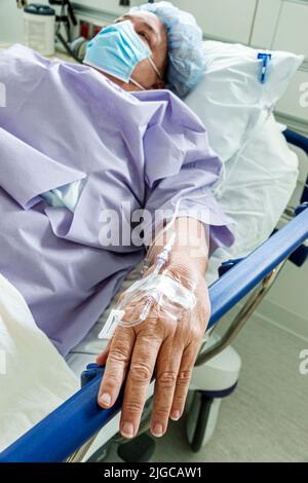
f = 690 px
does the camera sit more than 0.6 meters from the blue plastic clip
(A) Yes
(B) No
A
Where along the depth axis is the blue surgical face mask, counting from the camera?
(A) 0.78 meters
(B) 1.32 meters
B
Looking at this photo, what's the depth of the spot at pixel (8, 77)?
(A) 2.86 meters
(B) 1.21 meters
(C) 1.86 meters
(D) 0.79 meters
B
